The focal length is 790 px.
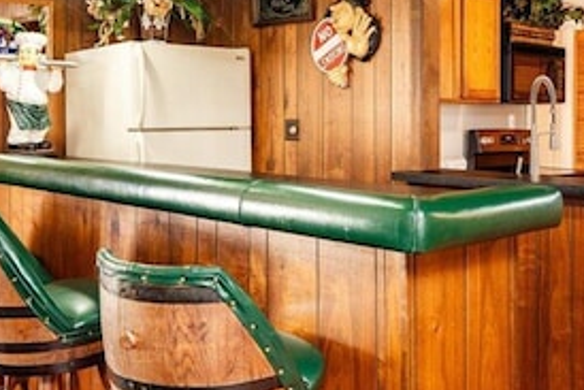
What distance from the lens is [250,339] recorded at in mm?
1632

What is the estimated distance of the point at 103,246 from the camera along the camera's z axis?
2.73 metres

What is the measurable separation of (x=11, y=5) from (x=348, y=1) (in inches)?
71.2

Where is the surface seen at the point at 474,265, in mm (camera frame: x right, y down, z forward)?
(431, 163, 1881)

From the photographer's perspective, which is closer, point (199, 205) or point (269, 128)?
point (199, 205)

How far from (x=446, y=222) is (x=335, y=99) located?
93.2 inches

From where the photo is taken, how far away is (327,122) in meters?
4.00

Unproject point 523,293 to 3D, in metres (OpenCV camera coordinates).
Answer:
(0.94, 0.39, 3.23)

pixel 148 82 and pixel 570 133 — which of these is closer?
pixel 148 82

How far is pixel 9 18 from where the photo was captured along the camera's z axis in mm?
4161

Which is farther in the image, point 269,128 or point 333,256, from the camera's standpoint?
point 269,128

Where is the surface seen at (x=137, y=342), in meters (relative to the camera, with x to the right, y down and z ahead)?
(-0.31, 0.30, 1.68)

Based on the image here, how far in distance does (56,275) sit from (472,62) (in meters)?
2.63

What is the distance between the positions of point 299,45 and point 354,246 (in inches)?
96.5

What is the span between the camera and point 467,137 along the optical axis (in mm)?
4717

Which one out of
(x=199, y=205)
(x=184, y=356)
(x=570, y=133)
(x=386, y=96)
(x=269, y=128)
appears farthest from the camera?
(x=570, y=133)

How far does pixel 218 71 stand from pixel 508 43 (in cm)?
187

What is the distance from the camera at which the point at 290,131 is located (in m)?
4.21

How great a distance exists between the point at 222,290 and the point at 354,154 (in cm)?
233

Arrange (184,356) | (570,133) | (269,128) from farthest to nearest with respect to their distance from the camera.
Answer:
(570,133) > (269,128) > (184,356)

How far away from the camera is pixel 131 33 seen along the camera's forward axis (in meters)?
4.19

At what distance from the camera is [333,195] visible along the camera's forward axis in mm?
1763

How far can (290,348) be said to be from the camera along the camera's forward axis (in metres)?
1.88
